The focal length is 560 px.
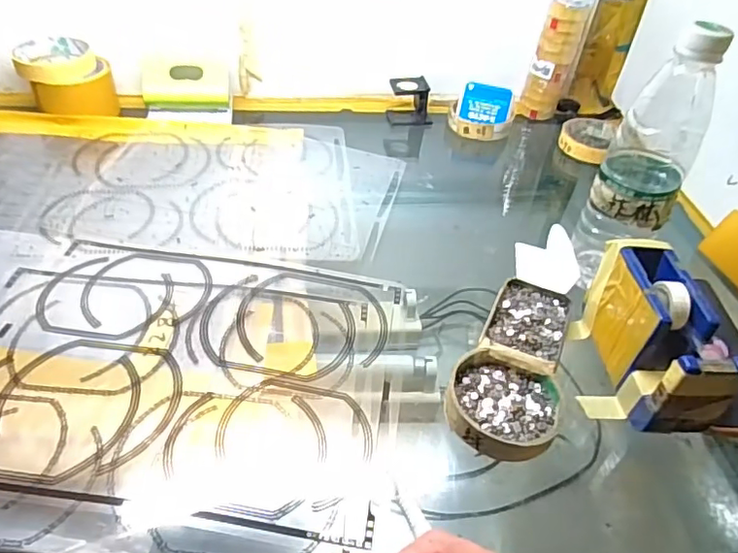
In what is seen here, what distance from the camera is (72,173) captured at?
588mm

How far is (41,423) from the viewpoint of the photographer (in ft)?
1.198

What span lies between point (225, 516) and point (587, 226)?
37.4 centimetres

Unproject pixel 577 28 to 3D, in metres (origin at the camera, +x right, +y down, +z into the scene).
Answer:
(0.261, -0.311, 0.710)

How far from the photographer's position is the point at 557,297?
1.622ft

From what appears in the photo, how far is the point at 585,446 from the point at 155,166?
1.782 ft

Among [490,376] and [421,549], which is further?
[490,376]

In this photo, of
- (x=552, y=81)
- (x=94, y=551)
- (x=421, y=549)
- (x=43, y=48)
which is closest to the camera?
(x=421, y=549)

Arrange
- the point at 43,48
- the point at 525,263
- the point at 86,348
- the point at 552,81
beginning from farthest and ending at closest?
the point at 552,81, the point at 43,48, the point at 525,263, the point at 86,348

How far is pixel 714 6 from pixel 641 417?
0.496 m

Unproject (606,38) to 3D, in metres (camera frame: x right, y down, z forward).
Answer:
(0.334, -0.336, 0.797)

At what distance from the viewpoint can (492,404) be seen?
15.87 inches

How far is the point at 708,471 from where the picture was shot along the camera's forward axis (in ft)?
1.933

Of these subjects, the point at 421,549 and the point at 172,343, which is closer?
the point at 421,549

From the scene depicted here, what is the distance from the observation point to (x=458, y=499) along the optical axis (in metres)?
0.544

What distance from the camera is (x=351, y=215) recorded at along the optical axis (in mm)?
559

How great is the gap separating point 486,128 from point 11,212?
0.537 metres

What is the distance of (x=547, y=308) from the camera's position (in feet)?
1.588

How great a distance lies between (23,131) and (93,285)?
12.05 inches

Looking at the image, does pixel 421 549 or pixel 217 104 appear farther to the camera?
pixel 217 104

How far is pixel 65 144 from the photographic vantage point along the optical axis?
24.72 inches

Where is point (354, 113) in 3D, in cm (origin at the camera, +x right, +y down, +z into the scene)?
(-1.9, -22.0, 76.5)

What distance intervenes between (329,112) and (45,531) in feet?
1.966
